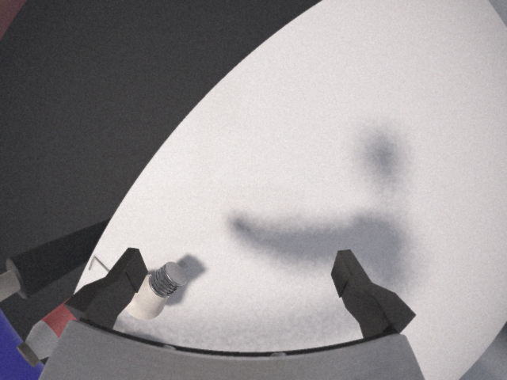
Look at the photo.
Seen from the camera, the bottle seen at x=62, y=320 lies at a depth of 14 centimeters.
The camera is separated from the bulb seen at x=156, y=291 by 15 centimeters.
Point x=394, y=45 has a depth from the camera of 16 centimeters.
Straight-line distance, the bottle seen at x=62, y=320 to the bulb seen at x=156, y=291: 17 centimeters.
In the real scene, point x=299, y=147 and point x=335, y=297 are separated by 16 centimeters, point to point.
